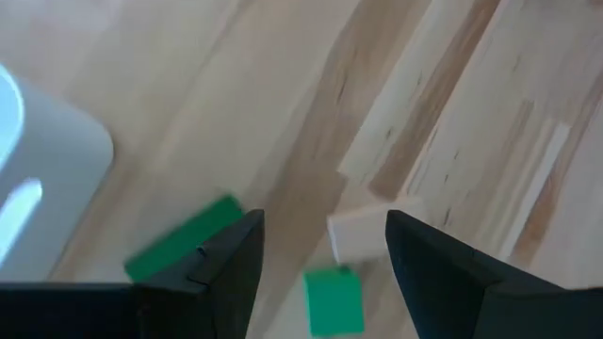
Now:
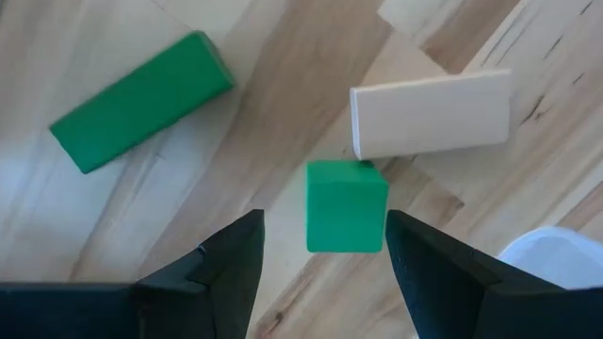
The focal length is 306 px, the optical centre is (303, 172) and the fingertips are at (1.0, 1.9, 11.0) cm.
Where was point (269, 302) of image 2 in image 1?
out of view
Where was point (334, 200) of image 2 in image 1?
[327, 295]
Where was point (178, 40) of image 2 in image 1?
[217, 201]
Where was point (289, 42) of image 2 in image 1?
[285, 193]
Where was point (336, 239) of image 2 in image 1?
[331, 325]
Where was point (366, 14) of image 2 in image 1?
[330, 172]
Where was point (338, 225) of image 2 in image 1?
[331, 314]
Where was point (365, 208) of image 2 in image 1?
[347, 299]
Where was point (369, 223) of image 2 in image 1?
[352, 310]
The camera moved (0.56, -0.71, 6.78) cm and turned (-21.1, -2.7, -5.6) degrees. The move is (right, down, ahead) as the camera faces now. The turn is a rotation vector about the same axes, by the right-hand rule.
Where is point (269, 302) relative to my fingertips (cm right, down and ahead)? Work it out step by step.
Match in image 1: out of view, so can't triangulate
Estimated depth: about 16.5 cm
Right of the camera = (x - centre x) * depth / focal length = (269 - 303) * 16.5 / 306 = -1.8 cm
Down from the camera = (y - centre y) * depth / focal length = (302 - 172) * 16.5 / 306 = 7.0 cm
Offset = (right, down, depth) - fingertips = (-1.8, 7.0, 16.5) - (1.0, 1.9, 11.0) = (-2.8, 5.1, 5.5) cm
Between the fingers? no
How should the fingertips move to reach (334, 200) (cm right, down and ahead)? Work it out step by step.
Match in image 1: (327, 295)
Lens distortion: small, but the point shifts too little to triangulate reliably
Estimated depth: about 11.4 cm
Right of the camera = (x - centre x) * depth / focal length = (334 - 303) * 11.4 / 306 = 1.2 cm
Down from the camera = (y - centre y) * depth / focal length = (200 - 172) * 11.4 / 306 = 1.0 cm
Offset = (right, down, depth) - fingertips = (1.2, 1.0, 11.4) - (1.0, 1.9, 11.0) = (0.2, -0.9, 0.4) cm
Between the fingers? maybe
